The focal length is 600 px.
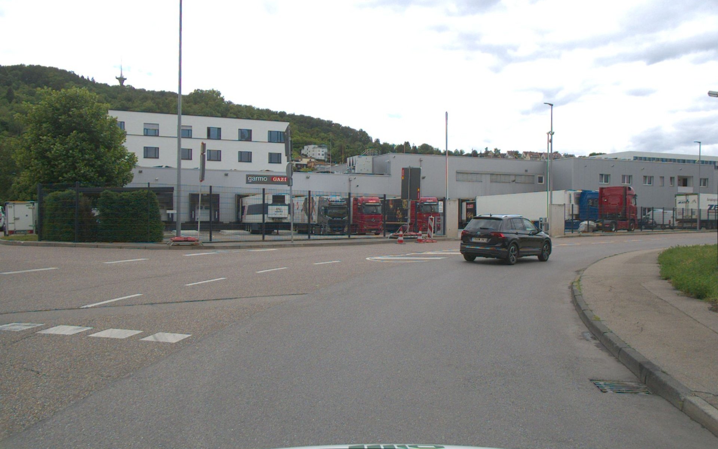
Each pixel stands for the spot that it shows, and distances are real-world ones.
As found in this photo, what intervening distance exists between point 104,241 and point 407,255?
1107 cm

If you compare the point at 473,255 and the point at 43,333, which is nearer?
the point at 43,333

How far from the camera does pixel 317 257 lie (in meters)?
19.7

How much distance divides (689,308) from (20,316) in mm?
10332

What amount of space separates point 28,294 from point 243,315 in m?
4.27

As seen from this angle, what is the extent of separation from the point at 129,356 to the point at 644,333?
6351 mm

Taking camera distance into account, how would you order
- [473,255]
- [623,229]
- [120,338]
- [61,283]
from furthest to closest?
[623,229]
[473,255]
[61,283]
[120,338]

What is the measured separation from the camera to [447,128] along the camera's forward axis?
3511cm

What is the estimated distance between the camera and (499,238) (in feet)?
64.8

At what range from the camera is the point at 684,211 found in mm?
69621

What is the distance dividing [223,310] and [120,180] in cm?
3132

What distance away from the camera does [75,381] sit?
215 inches

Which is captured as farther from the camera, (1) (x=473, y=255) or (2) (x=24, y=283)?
(1) (x=473, y=255)

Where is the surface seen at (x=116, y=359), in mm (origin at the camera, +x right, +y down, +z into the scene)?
(-2578, 1368, 6271)

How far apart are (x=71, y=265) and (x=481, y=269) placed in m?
11.2

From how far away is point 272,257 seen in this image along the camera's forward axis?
19179mm

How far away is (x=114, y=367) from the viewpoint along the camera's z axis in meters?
5.99

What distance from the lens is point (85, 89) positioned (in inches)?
1483

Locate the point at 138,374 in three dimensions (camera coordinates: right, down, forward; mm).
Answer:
(-2175, 1404, 5791)

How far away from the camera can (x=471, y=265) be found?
1925 centimetres

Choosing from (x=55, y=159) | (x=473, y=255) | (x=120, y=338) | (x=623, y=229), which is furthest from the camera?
(x=623, y=229)

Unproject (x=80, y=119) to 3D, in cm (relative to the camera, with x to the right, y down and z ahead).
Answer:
(-1743, -594, 3699)

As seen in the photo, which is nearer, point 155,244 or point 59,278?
point 59,278
